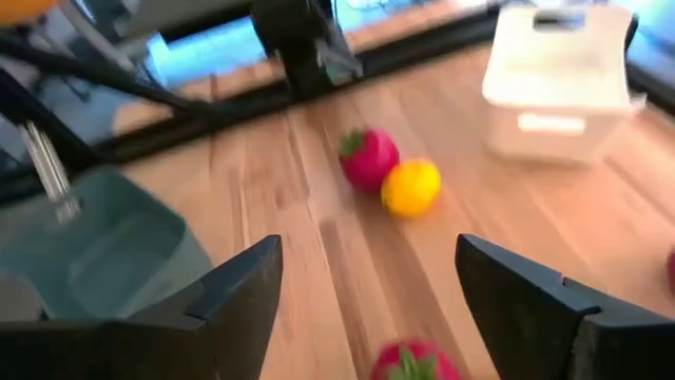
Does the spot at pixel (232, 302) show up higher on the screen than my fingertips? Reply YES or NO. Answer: NO.
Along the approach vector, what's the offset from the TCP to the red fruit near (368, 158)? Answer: 250 millimeters.
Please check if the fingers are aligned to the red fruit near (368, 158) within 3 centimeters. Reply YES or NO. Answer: NO.
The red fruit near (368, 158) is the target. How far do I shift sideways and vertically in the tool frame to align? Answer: Right 15 millimeters and down 39 millimeters.
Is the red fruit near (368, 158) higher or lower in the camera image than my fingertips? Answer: Higher.
